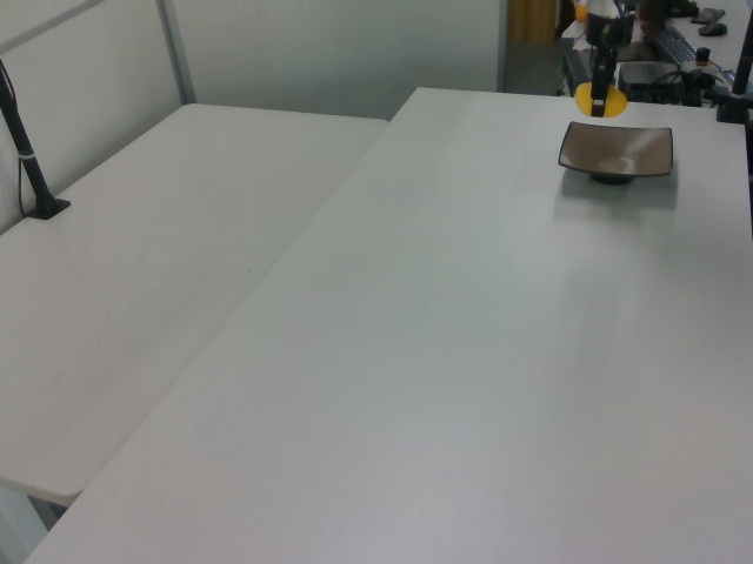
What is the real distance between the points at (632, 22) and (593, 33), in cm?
6.3
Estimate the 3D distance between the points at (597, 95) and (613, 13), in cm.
13.7
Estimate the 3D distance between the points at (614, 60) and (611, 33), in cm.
5.6
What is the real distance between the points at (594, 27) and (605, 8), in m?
0.041
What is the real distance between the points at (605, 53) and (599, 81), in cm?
4.8
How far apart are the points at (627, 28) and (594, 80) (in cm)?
9.5
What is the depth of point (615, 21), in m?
1.198
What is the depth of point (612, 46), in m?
1.207
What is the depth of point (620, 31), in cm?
119.2
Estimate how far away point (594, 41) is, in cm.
121.7
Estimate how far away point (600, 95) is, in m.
1.241
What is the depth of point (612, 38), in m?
1.199
